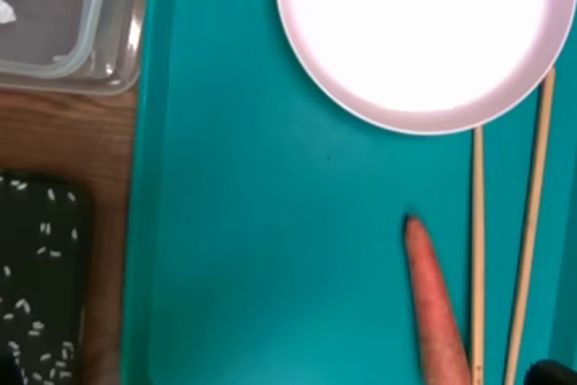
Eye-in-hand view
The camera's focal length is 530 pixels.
Q: With a reach of 20 centimetres from the fingertips, would the gripper be able to touch the teal tray at column 269, row 361 without moving the arm?
A. No
B. Yes
A: A
Q: To put the teal tray at column 269, row 361 where the carrot is, should it go right or left in the photo?
A. left
B. right
A: B
Q: Determine whether a 30 centimetres forward translation of the gripper moves the fingertips beyond the point level with the carrot.
A. No
B. Yes
A: B
